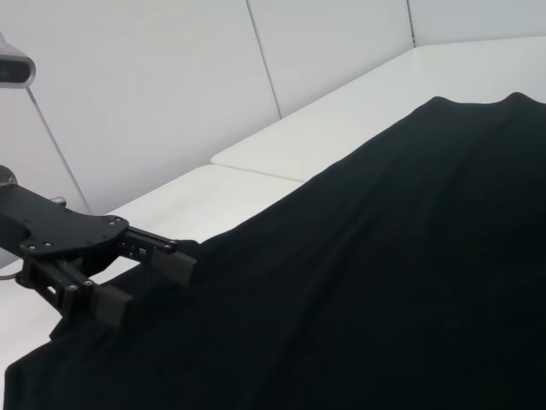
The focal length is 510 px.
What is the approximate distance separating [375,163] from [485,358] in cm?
35.4

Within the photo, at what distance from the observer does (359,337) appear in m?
0.373

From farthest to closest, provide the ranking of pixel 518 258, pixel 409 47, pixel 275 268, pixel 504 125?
1. pixel 409 47
2. pixel 504 125
3. pixel 275 268
4. pixel 518 258

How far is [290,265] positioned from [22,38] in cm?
48.9

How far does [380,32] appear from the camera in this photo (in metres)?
1.074

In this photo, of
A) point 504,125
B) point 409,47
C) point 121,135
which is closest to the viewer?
point 504,125

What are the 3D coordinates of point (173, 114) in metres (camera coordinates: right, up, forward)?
(-0.172, 0.150, 0.847)

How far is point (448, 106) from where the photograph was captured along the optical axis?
2.463 ft

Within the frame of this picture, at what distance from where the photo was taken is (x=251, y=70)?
0.925 m

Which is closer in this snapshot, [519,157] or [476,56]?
[519,157]

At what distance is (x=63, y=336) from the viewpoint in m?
0.491

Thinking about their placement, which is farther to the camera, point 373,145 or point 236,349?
point 373,145

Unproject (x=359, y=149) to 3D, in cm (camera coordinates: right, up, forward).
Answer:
(11.1, 7.9, 70.6)

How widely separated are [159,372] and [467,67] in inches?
28.88

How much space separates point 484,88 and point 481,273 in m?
0.462

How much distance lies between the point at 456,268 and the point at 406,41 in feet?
2.704

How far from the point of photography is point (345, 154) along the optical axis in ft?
2.335

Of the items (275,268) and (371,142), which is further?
(371,142)

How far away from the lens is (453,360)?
0.327 meters

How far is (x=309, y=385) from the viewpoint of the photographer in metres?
0.347

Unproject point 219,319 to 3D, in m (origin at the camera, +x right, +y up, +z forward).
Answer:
(-0.051, -0.097, 0.445)

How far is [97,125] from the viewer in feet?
2.545

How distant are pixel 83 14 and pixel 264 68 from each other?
0.326 metres
